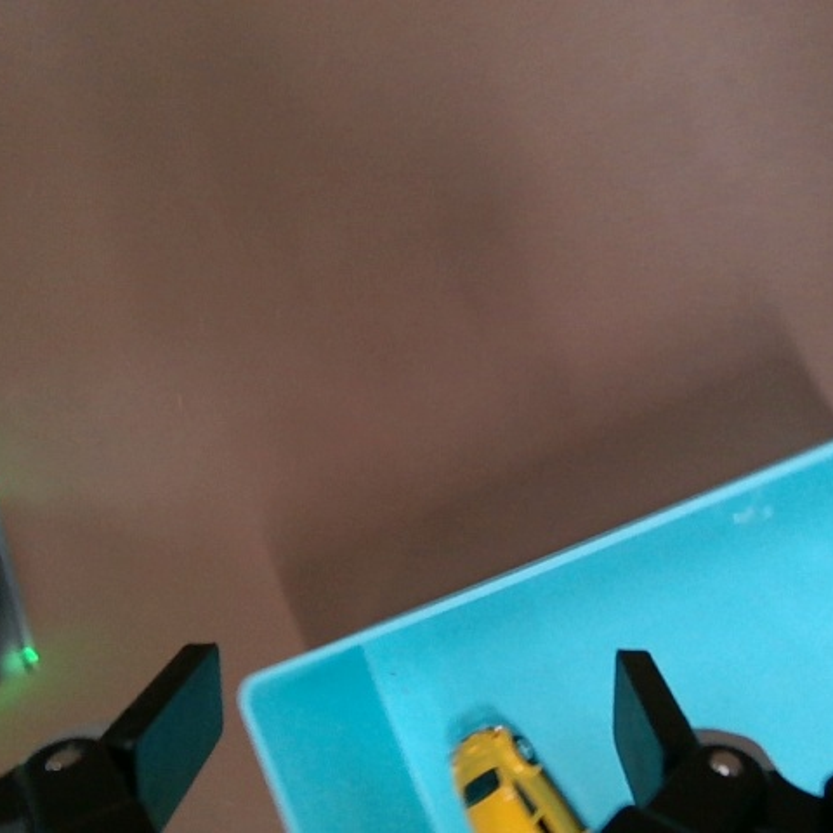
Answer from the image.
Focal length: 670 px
How far should you strafe to line up with the car at [507, 793]? (in cm)
=> 3.3 cm to the right.
How far is it from the fingertips to the turquoise bin at [823, 606]? (in cm)
=> 25.3 cm.
In the camera on the hand, the car at [507, 793] is how much up or down from the gripper center line? (in cm)
=> 15.6 cm down.
Give the along-axis distance from the fingertip plane to the car at [507, 793]. (in cm)
=> 16.7 cm.
